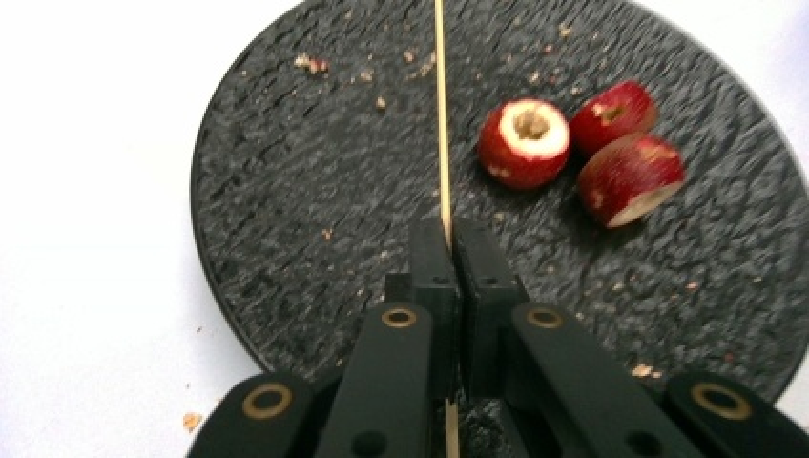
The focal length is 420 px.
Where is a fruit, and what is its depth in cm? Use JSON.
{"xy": [523, 144], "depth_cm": 13.7}
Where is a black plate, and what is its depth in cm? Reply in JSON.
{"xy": [684, 285], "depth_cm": 13.2}
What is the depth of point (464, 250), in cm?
8.9
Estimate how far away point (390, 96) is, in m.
0.165
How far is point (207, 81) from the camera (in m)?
0.178
